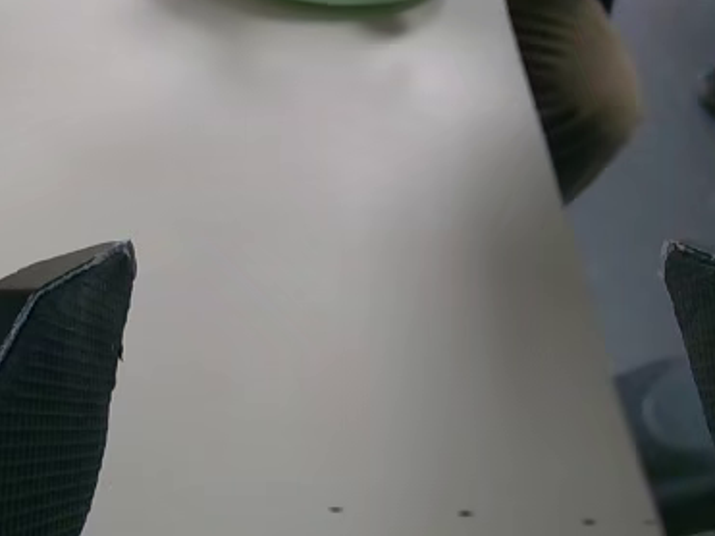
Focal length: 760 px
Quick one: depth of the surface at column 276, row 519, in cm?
21.5 centimeters.
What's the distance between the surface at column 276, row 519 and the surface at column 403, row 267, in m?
Just about 0.112 meters.
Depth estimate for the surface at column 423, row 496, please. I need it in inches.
It's roughly 9.0 inches from the lens.
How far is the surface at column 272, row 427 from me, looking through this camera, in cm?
Depth: 23.5 centimeters.
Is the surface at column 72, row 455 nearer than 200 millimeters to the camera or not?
yes
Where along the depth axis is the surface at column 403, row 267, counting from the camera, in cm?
Around 29.4 centimeters.
